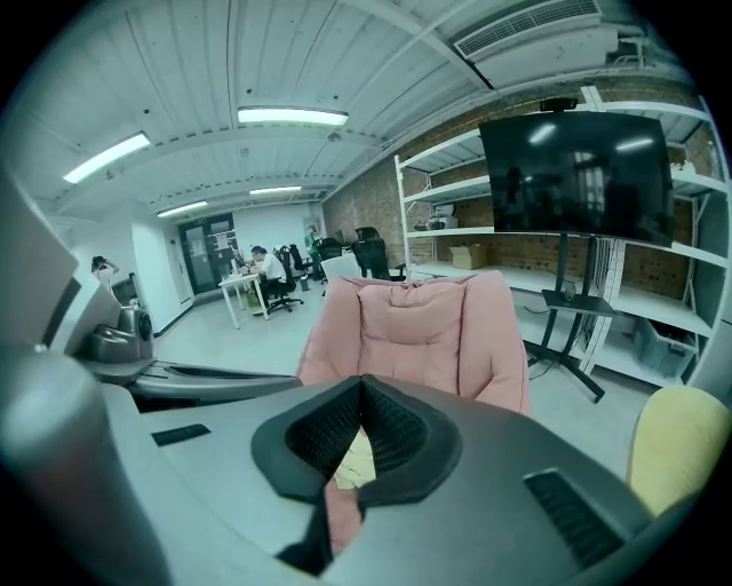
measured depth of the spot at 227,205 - 3.79 m.
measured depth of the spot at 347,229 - 4.47 m.
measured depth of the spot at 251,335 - 2.13 m.
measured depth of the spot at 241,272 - 2.41 m.
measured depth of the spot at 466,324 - 0.49 m.
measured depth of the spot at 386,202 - 3.04 m.
